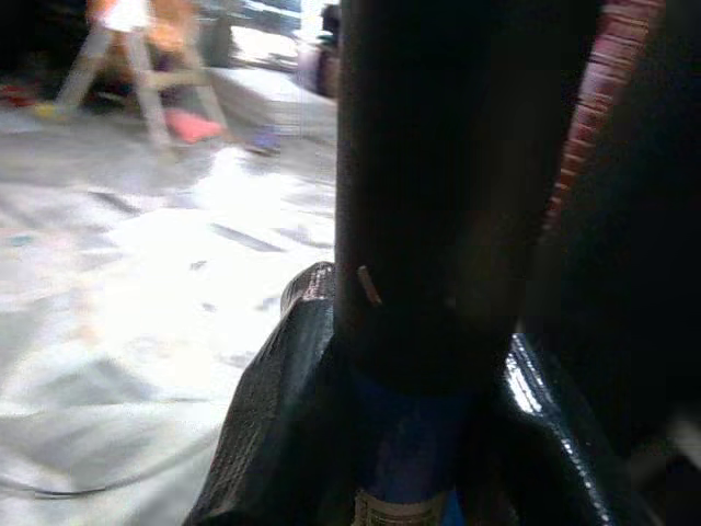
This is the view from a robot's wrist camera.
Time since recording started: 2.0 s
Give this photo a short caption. Dark gripper close-up in a bright, cluttered room
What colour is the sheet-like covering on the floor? The floor covering is white or pale grey.
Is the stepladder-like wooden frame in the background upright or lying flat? Standing upright
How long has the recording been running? The recording has been running for 2.0 seconds.
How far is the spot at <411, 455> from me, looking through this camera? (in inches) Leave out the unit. 2.6
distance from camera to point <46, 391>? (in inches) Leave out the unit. 36.7
